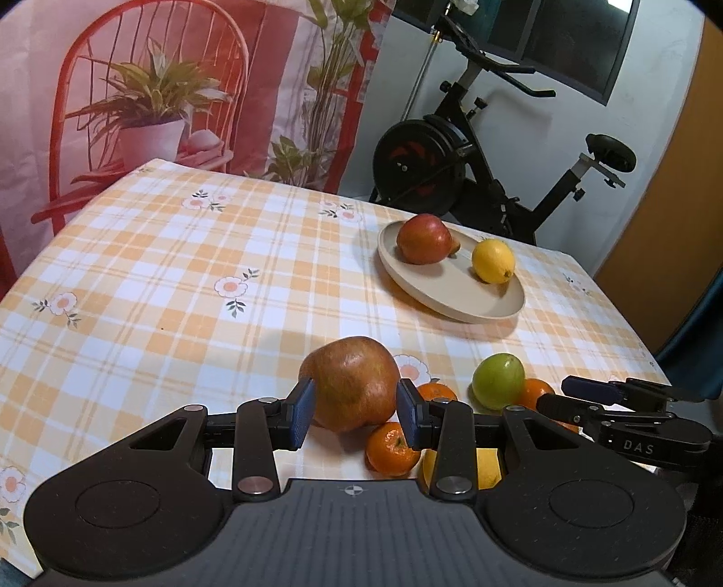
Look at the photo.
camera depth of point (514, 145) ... 131 centimeters
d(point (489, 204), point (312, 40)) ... 90 centimeters
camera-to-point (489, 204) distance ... 121 centimeters
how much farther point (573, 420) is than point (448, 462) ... 12 centimeters
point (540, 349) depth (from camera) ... 35 centimeters
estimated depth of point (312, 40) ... 63 centimeters
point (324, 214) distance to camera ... 46 centimeters
